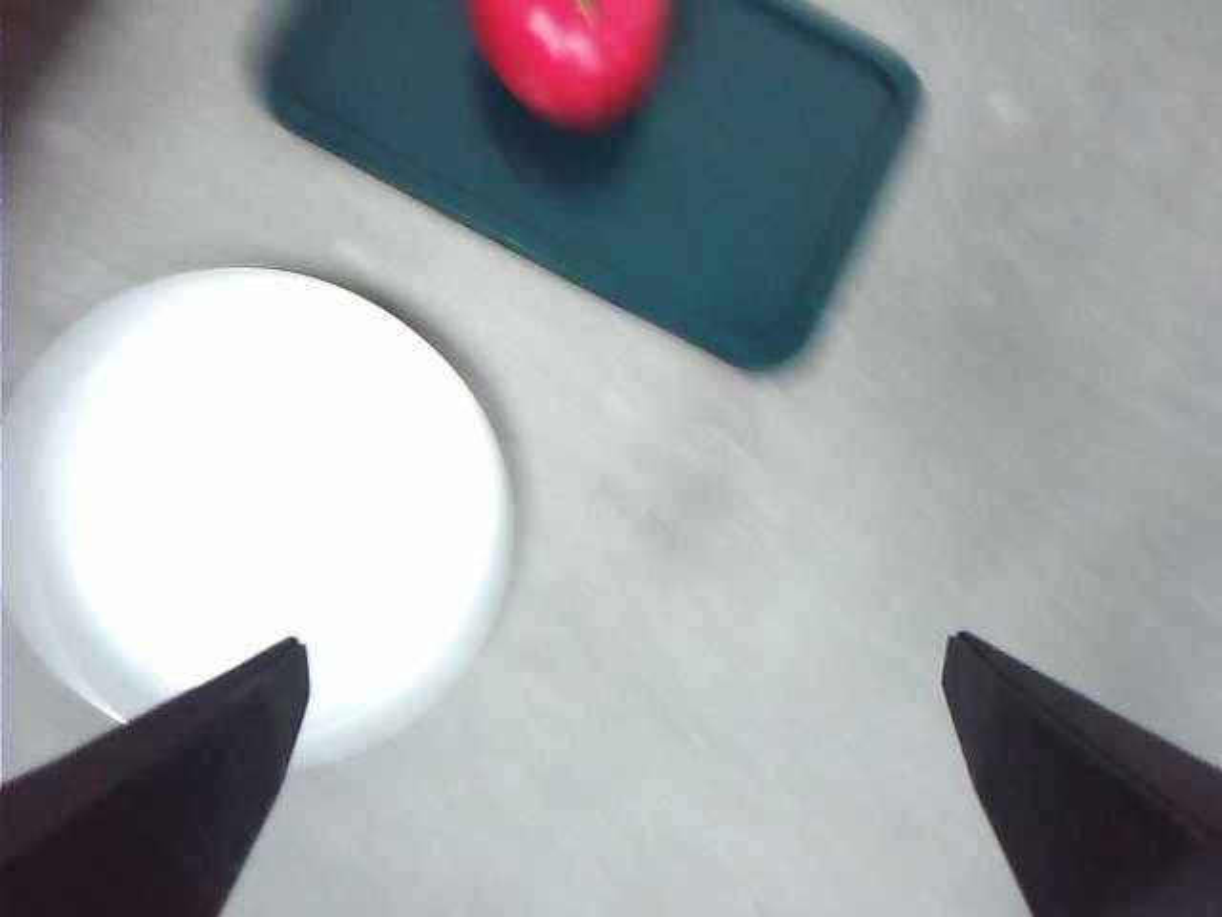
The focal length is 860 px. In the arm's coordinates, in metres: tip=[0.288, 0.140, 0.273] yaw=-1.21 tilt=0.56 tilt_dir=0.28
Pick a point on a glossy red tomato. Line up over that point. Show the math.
Glossy red tomato: pixel (579, 62)
Going straight down, the gripper lands at: (593, 631)
Gap right in the picture ≈ -0.011 m
Gap up in the picture ≈ 0.211 m
Picture right, in the arm's axes = (cos(yaw), sin(yaw)) = (cos(-1.21), sin(-1.21)) = (0.353, -0.936)
Picture up, in the arm's axes = (-sin(yaw), cos(yaw)) = (0.936, 0.353)
Move = gap right × picture right + gap up × picture up = -0.011 × (0.353, -0.936) + 0.211 × (0.936, 0.353) = (0.194, 0.085) m
Target = tip + move = (0.288, 0.140) + (0.194, 0.085) = (0.482, 0.225) m
Distance to move = √(0.194² + 0.085²) = 0.212 m
Lined up to begin with (within 0.02 m)? 0.212 ≥ 0.02, so no
